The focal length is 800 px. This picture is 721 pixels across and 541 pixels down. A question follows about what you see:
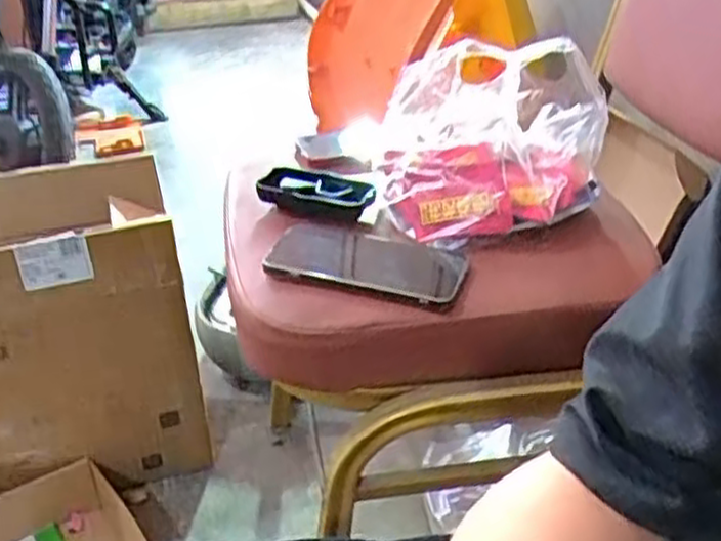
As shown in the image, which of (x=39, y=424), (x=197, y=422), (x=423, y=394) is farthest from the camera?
(x=197, y=422)

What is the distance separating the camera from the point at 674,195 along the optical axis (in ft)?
4.545

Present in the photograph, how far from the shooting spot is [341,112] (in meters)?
1.744

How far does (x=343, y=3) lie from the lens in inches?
58.80

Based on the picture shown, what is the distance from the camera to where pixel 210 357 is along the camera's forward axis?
4.152 feet

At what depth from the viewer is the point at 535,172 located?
730mm

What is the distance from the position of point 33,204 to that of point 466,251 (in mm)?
625

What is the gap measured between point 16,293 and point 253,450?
42.0 cm

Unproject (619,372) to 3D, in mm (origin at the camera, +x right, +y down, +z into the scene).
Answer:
(118, 46, 366)

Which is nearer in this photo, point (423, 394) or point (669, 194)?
point (423, 394)

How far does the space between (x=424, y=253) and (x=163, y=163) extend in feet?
5.677

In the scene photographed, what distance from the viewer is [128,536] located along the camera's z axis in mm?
1065

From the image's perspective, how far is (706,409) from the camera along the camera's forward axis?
0.331 m

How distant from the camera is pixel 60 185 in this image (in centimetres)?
101.7

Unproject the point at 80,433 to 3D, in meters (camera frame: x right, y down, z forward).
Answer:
(-0.357, 0.208, 1.021)

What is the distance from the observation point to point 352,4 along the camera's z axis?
1.516 metres

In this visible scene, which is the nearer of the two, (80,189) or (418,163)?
(418,163)

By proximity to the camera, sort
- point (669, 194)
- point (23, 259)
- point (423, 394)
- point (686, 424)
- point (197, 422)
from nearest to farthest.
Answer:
point (686, 424) < point (423, 394) < point (23, 259) < point (197, 422) < point (669, 194)

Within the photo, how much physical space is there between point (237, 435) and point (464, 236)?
593 mm

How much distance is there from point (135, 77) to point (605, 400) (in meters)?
1.849

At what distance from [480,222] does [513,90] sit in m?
0.135

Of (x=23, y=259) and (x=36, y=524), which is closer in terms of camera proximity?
(x=23, y=259)

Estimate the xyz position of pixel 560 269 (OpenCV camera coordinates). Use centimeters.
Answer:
(17.2, 0.0, 68.9)
